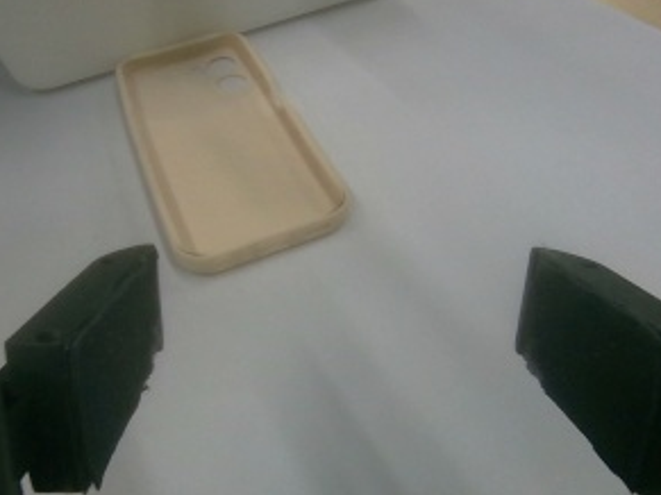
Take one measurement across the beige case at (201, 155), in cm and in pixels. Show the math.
Real size ≈ 8.5 cm
Endpoints: (143, 176), (299, 121)
Size in pixels = √((299 − 143)² + (176 − 121)²) = 165 px
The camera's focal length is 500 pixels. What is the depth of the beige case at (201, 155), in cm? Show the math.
Depth = focal length × real size / size in pixels = 500 × 8.5 / 165 = 25.8 cm
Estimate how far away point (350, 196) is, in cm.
23.4
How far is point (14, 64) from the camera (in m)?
0.275
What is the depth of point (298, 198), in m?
0.233
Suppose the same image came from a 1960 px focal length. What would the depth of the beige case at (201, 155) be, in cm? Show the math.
Depth = focal length × real size / size in pixels = 1960 × 8.5 / 165 = 101.0 cm
